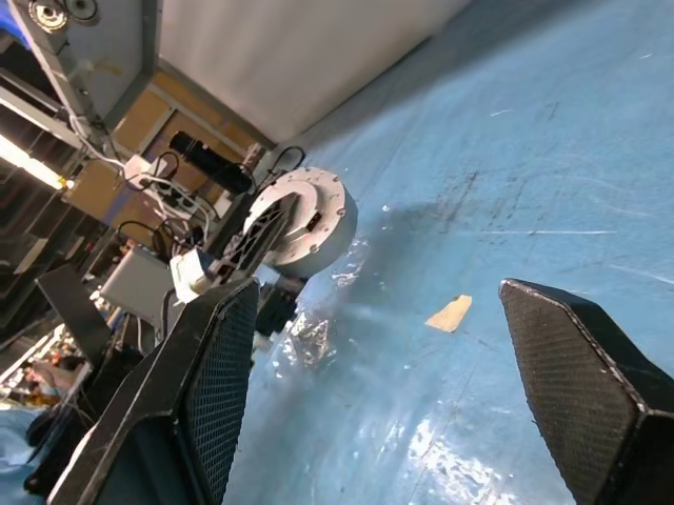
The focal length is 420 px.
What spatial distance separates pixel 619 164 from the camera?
0.212 metres

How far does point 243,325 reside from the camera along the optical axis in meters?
0.093

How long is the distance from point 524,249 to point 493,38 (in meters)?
0.314

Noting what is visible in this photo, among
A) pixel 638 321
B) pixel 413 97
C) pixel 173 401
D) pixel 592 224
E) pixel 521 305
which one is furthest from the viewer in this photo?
pixel 413 97

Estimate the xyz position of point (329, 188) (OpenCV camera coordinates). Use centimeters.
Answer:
(-0.3, -5.1, 31.7)

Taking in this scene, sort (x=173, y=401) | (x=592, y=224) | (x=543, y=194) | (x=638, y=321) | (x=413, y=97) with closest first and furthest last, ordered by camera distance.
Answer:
(x=173, y=401) → (x=638, y=321) → (x=592, y=224) → (x=543, y=194) → (x=413, y=97)

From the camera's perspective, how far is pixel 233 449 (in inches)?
3.28

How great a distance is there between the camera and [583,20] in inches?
12.66

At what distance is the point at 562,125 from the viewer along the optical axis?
10.50 inches

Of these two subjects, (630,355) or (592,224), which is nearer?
(630,355)

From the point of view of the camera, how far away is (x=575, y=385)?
0.242 feet

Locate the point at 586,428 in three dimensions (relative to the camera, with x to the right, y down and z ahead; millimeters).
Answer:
(43, 29, 70)

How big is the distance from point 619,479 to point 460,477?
0.138 meters

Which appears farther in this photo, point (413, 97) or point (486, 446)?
point (413, 97)

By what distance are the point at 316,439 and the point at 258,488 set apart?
2.54 inches

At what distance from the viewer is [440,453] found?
19.8cm

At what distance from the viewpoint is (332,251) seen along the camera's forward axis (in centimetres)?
29.7

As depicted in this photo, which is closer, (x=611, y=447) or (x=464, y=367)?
(x=611, y=447)

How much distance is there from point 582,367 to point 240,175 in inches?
39.57

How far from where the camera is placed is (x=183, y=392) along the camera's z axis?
0.208 feet

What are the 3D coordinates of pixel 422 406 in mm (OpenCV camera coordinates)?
(49, 81, 224)

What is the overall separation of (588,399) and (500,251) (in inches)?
7.23

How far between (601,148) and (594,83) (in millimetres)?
67
